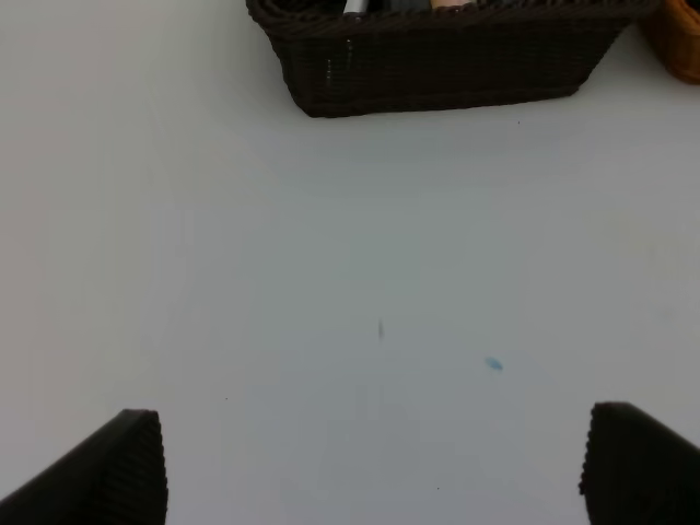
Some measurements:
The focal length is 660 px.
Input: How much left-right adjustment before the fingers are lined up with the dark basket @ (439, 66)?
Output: 61 mm to the right.
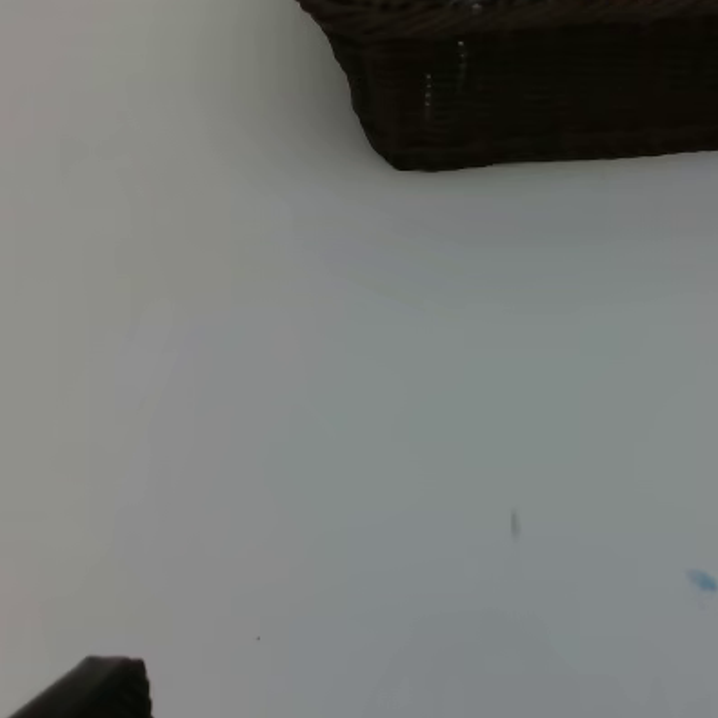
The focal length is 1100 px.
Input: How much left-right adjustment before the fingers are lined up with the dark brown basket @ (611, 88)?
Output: 61 mm to the right.
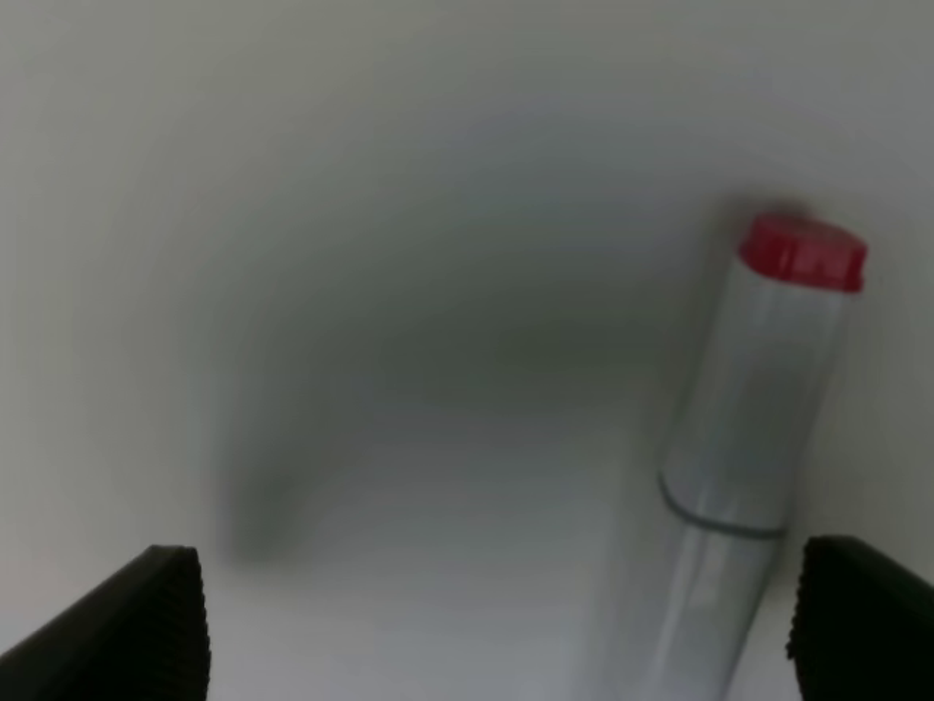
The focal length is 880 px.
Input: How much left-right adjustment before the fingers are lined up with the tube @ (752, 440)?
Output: 29 mm to the right.
